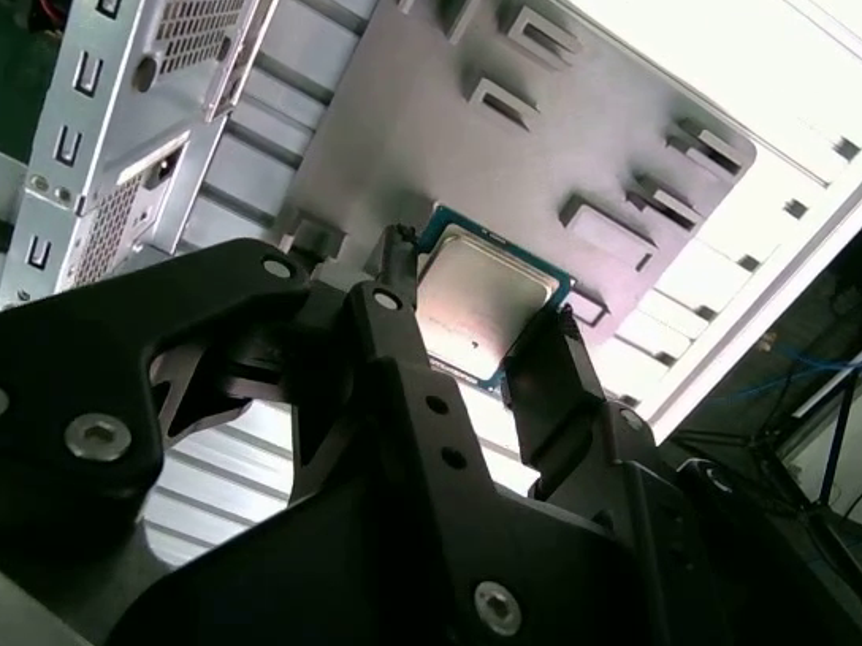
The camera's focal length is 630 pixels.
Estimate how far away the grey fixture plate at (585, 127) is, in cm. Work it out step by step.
Physical size ≈ 21.6 cm
Edge pixels: (344, 76), (684, 246)
Size in the image = √((684 − 344)² + (246 − 76)²) = 380 px
Distance from the camera = focal length × physical size / size in the image = 630 × 21.6 / 380 = 35.8 cm
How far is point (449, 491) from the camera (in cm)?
7.4
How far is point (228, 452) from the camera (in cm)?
45.9
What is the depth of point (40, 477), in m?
0.060
